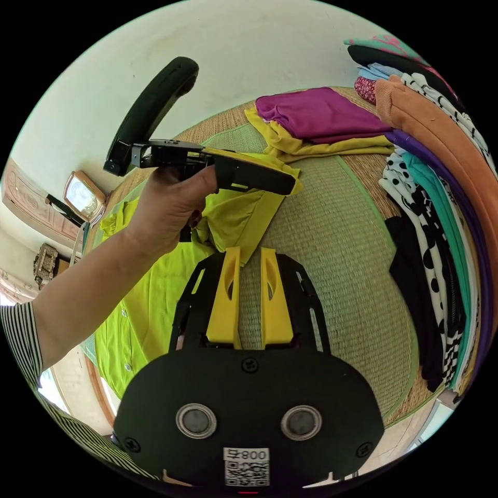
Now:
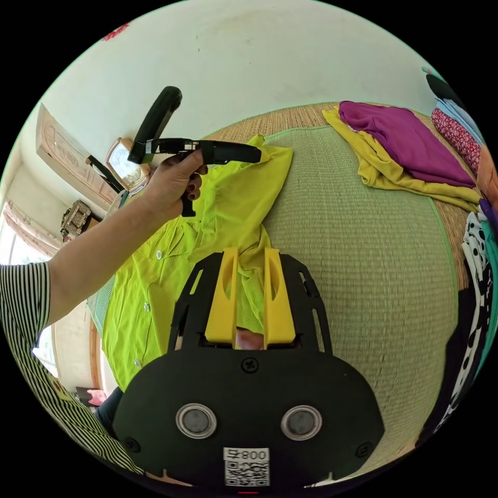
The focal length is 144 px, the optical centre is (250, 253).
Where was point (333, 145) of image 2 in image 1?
[248, 140]
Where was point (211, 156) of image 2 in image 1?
moved
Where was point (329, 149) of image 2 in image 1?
[245, 144]
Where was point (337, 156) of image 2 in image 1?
[251, 148]
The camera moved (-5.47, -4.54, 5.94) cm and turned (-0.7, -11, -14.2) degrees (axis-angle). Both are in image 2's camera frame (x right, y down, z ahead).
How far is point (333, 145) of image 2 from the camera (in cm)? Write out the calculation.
Match in image 1: (248, 140)
Lens distortion: too large to triangulate
Depth: about 23.0 cm
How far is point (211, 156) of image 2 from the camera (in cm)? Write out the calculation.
Match in image 1: it moved, so can't triangulate
Depth: about 17.6 cm
